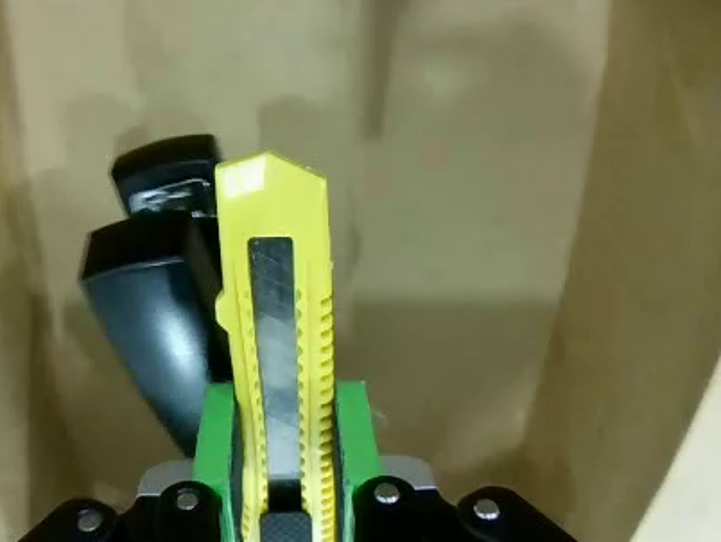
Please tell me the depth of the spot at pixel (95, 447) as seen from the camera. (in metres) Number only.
0.239
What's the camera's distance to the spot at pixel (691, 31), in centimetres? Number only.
13.1
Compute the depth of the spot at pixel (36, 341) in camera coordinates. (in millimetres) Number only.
204
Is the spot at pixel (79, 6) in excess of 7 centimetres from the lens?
yes
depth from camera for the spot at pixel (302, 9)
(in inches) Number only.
6.6
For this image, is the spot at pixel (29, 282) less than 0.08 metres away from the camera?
no
